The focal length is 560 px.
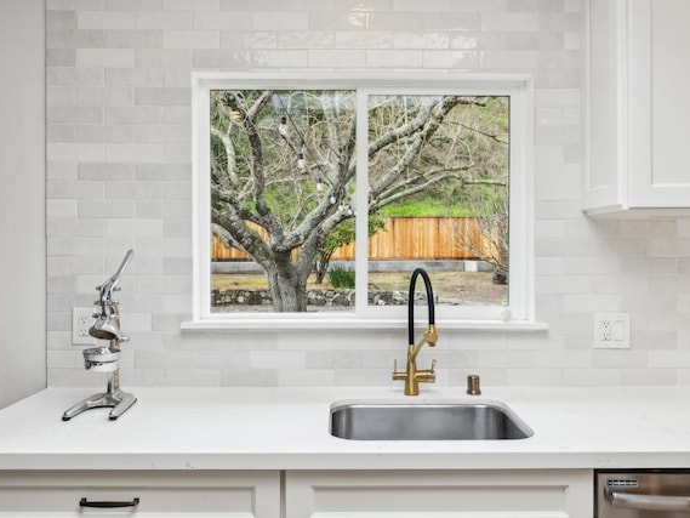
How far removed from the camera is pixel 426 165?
7.03 feet

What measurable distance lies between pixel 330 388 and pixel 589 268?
1.04m

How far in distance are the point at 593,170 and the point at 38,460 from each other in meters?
1.87

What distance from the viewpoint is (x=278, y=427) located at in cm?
161

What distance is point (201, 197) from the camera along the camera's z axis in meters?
2.12

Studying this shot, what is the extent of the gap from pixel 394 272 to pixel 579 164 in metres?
0.78

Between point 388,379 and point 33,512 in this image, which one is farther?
point 388,379

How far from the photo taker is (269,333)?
6.72ft

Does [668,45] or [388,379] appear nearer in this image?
[668,45]

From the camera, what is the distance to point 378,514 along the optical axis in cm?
141

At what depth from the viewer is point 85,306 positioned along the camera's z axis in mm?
2037

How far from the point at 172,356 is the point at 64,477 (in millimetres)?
658

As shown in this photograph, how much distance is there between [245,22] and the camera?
2027mm

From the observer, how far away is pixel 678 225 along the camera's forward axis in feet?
6.59

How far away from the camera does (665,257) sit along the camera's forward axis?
6.61ft

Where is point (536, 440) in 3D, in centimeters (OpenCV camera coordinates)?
(51, 48, 147)

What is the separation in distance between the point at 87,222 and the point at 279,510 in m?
1.24

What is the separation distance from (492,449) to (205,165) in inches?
56.2

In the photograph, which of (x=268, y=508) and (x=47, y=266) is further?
(x=47, y=266)

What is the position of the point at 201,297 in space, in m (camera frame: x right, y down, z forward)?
(-0.54, 0.15, 2.13)

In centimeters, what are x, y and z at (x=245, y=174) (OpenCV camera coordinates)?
(-38, -33, 216)
